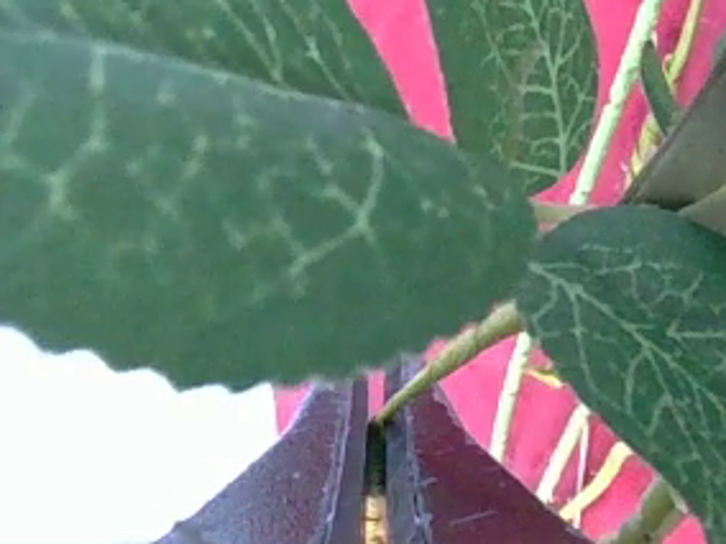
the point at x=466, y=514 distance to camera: 8.6cm
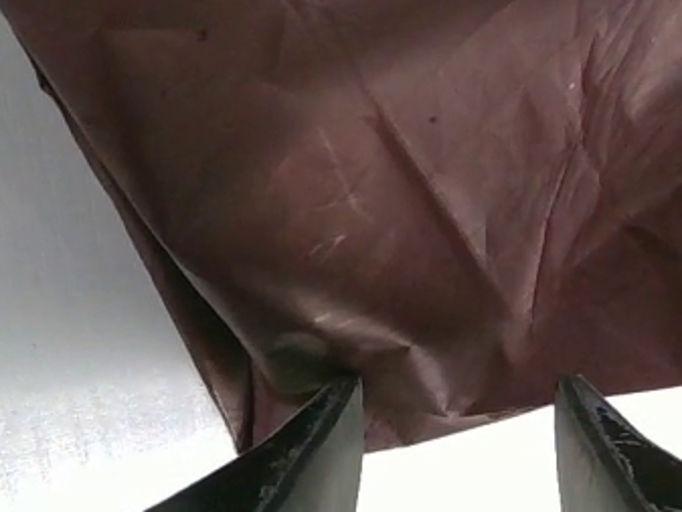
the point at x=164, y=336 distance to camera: 14.0cm
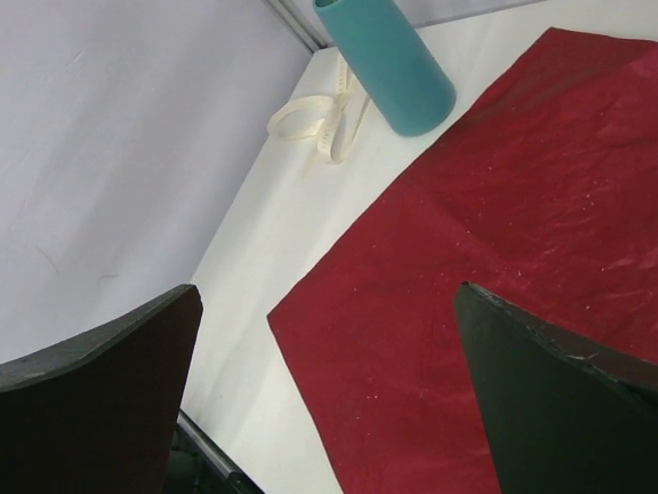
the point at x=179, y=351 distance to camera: 13.0cm
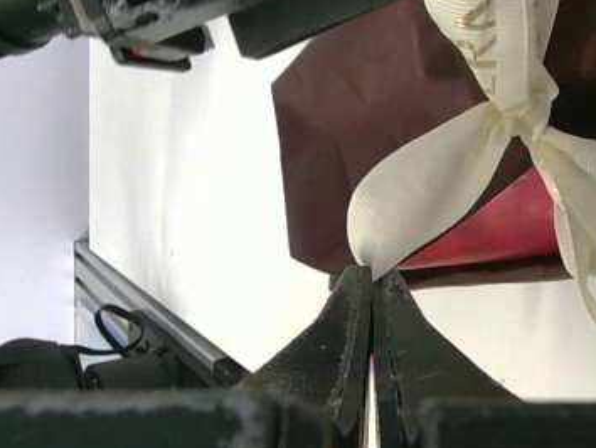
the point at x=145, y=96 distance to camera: 57.9cm
